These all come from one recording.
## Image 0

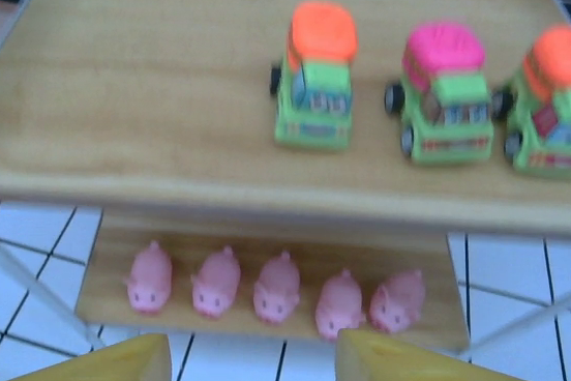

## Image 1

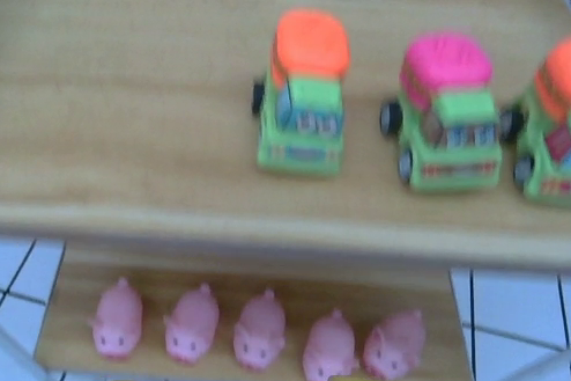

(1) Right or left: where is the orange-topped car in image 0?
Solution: right
